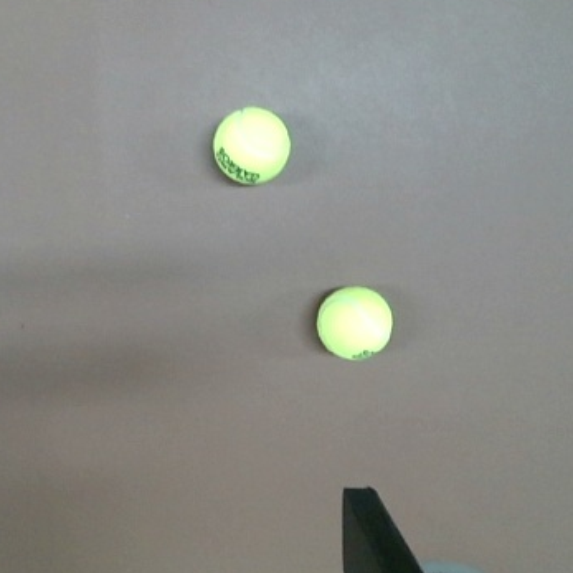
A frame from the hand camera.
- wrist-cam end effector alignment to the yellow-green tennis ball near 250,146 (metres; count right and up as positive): [+0.060, +0.119]
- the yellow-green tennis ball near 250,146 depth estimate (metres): 0.548
